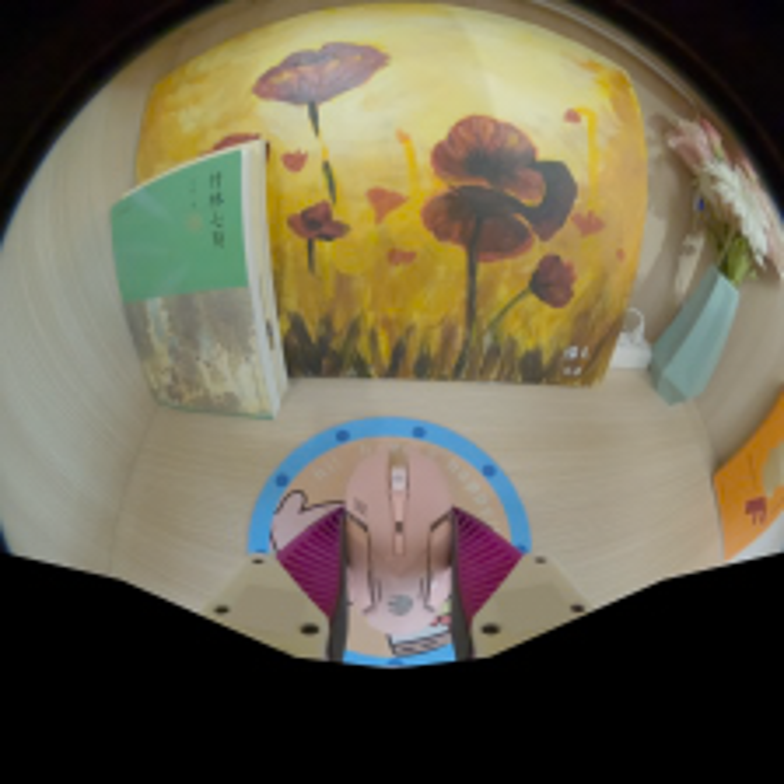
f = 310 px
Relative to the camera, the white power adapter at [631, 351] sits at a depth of 30.4 cm.
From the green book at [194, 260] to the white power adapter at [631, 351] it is 48.3 cm.
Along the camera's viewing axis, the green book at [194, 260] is 18.5 cm out.
